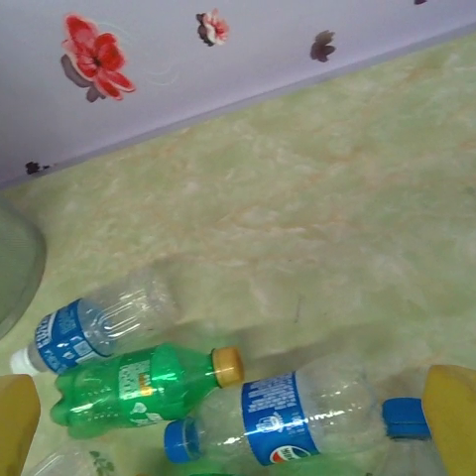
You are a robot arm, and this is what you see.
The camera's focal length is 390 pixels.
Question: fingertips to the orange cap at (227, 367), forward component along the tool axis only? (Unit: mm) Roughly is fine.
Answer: ~159 millimetres

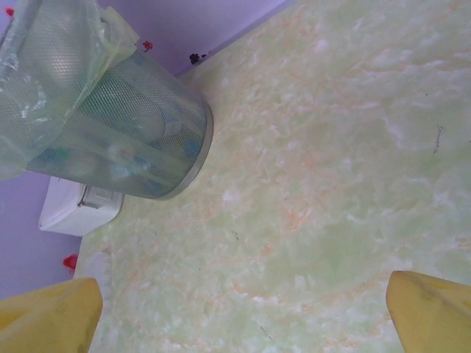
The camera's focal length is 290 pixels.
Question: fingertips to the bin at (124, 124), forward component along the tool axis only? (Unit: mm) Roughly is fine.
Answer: ~295 millimetres

